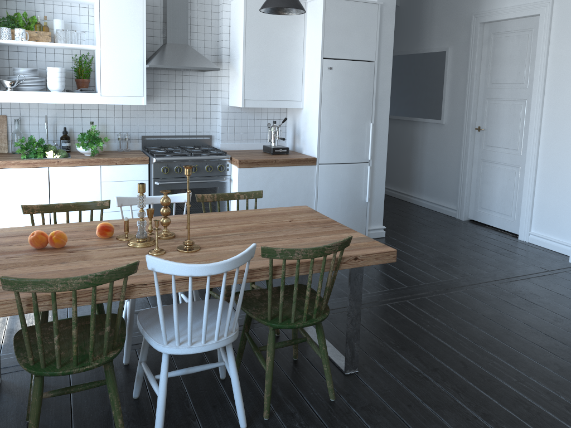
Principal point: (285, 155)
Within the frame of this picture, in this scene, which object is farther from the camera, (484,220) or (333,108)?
(484,220)

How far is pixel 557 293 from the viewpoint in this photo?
3.81m

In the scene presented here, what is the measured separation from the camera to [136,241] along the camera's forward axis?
242 cm

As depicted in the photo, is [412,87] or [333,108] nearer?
[333,108]

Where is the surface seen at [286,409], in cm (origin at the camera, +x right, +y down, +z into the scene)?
(0, 120, 232)

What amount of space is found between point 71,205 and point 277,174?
2.05 m

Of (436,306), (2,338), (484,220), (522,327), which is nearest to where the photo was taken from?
(2,338)

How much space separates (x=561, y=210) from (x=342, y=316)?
112 inches

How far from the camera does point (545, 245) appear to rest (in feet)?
16.3

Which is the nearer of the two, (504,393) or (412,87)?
(504,393)

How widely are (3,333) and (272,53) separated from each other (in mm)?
3103

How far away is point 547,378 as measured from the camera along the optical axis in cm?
265

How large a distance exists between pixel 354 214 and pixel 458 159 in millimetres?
1930

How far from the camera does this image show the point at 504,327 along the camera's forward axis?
3.23m

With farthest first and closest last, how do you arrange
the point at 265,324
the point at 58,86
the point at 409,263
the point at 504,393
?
the point at 409,263
the point at 58,86
the point at 504,393
the point at 265,324

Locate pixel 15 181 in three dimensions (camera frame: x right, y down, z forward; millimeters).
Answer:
(-2156, 212, 3926)

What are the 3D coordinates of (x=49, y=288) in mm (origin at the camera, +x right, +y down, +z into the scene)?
(-824, 467, 1717)

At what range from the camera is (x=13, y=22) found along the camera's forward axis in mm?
4122

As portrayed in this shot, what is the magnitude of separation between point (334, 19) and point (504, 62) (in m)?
2.20

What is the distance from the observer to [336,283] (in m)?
3.87

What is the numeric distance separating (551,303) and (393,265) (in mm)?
1237

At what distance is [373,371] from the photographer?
2.66 metres

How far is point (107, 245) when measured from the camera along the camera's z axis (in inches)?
94.9
